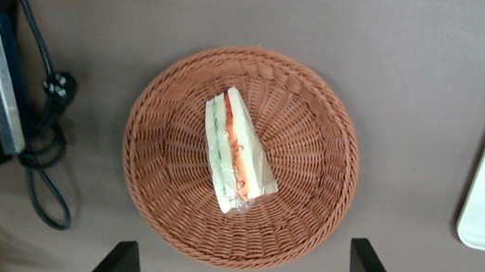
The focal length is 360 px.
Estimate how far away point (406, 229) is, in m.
0.53
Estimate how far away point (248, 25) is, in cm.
46.0
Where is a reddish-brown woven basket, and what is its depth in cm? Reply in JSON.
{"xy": [304, 128], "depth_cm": 47.6}
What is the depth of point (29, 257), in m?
0.54
